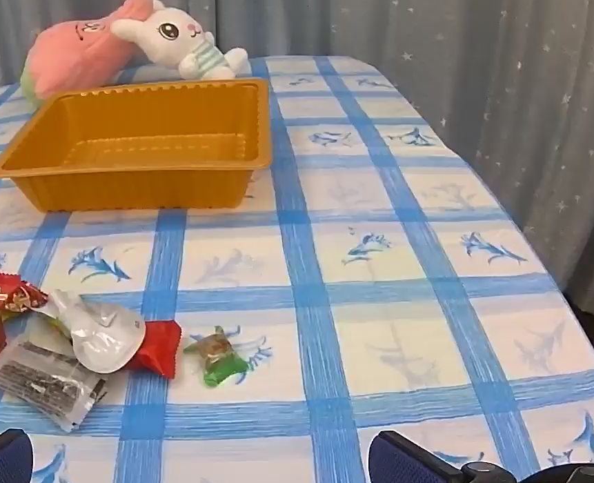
- what's the real distance point (387,294) to point (480,317)
- 0.077 metres
- Tell me if point (435,116) is farther away than point (339,259).
- Yep
- How far would I have to move to get from point (435,116) to point (371,21) in a straight line?
- 0.245 metres
- How far off is point (590,146) from whoever took this picture?
- 1.105 metres
- What's the camera's distance to point (371,21)?
- 0.969 metres
- How far off is point (480,317) from whoever took this picture?
- 0.384 metres
- whether point (387,294) is farther from the viewer than point (588,232)
- Nope
